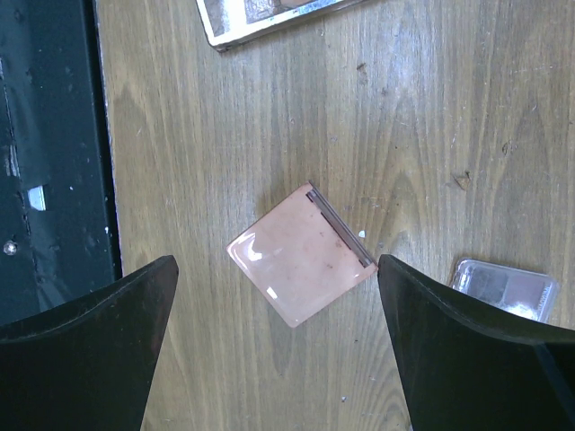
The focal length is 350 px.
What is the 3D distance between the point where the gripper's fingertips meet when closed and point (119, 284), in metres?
0.061

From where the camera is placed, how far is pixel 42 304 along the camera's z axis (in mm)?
259

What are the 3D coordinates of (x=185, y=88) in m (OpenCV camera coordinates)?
(-0.064, -0.079, 0.215)

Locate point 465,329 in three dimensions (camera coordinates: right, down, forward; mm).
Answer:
(38, 24, 75)

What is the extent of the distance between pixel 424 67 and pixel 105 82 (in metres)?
0.193

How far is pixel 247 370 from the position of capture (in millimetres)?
245

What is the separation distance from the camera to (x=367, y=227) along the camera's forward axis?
21.3cm

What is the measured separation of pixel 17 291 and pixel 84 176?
10.6 centimetres

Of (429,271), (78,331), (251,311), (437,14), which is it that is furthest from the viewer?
(251,311)

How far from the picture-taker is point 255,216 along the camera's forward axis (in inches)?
8.78

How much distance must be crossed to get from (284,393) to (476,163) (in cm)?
19.4

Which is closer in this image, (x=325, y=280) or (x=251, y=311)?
(x=325, y=280)

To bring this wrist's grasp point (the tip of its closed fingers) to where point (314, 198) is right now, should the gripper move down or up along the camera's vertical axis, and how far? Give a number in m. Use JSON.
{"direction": "up", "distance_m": 0.030}

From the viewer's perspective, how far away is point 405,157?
0.202m

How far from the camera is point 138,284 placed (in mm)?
113

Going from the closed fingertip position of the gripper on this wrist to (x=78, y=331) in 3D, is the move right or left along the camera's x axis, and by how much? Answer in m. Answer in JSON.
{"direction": "left", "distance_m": 0.043}

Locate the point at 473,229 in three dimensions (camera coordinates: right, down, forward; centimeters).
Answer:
(10.7, 0.7, 20.4)

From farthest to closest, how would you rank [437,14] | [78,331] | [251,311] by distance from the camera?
1. [251,311]
2. [437,14]
3. [78,331]

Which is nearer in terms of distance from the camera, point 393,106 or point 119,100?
point 393,106

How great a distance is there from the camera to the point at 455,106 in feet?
0.634

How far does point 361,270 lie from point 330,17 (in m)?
0.144

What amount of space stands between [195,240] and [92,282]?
8.9 cm

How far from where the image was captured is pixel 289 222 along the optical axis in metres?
0.208

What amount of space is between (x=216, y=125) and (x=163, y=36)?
0.202 feet

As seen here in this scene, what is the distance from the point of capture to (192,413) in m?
0.260

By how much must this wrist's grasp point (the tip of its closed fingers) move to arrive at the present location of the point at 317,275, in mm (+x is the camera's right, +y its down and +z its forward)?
(23, 15, 63)
